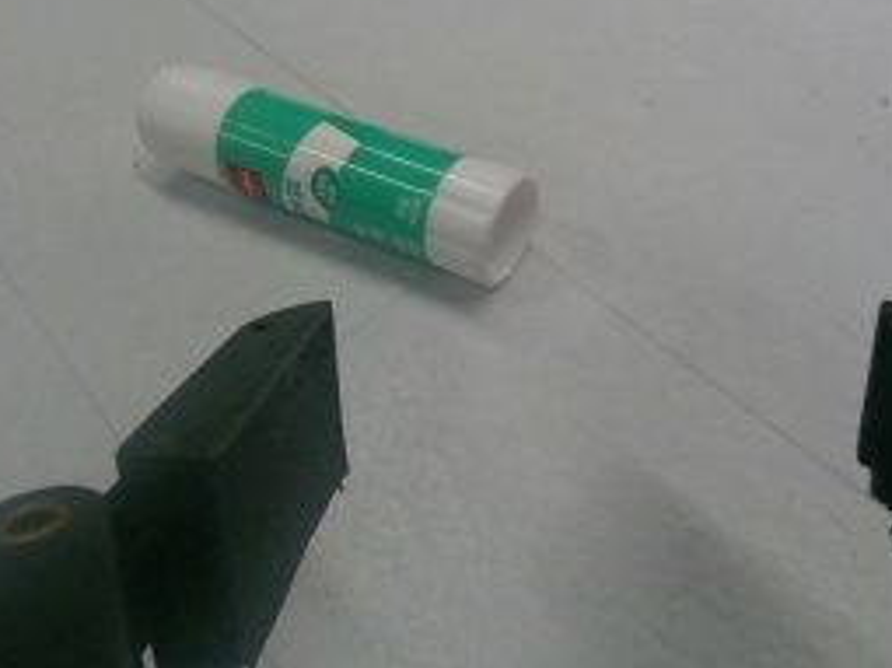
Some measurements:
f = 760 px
If my eyes are on the glue stick located at (428, 201) and I'm where the camera is, should I glance right or left to spot the white ribbed cap located at (187, 99)? -> left
If the white ribbed cap located at (187, 99) were pushed to the left in the image, would it end up nearer the photo's centre? -> no
